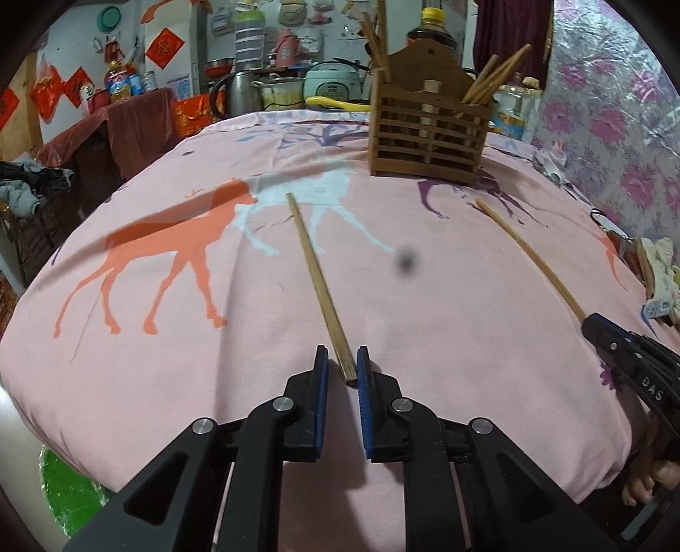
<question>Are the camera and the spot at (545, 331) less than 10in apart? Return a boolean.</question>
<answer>True</answer>
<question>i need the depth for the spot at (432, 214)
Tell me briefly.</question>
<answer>About 9.3in.</answer>
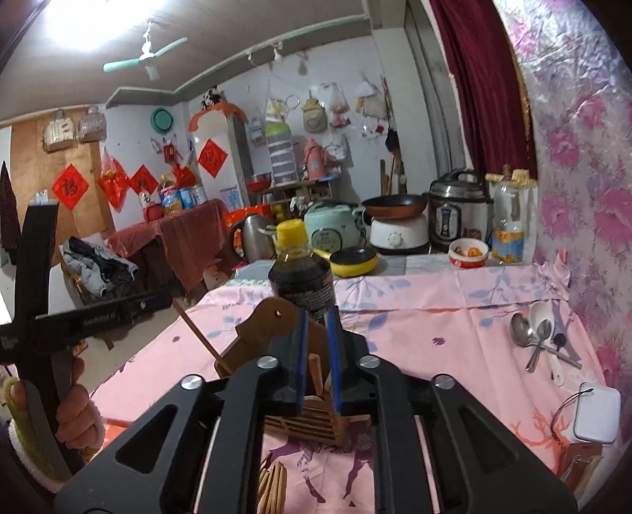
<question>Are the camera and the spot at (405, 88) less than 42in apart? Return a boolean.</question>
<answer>False</answer>
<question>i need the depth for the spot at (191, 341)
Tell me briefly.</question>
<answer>About 19.9in.</answer>
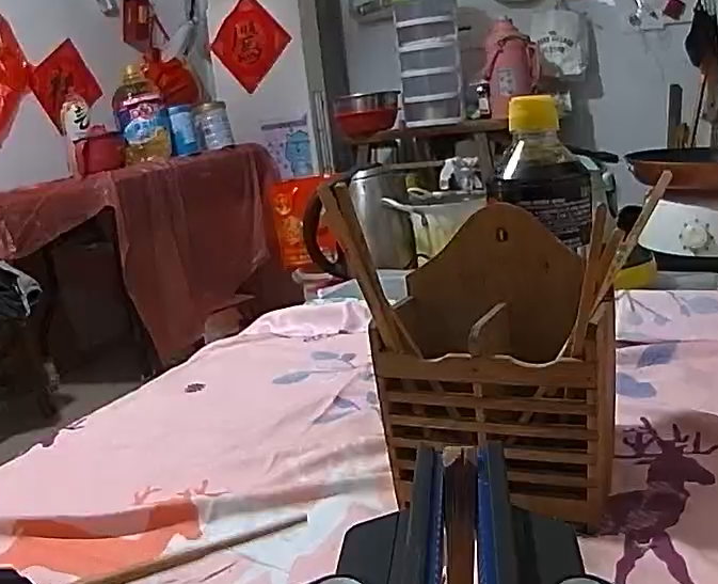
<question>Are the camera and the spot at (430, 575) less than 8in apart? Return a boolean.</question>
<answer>True</answer>
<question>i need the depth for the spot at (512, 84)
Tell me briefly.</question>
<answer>About 87.0in.</answer>
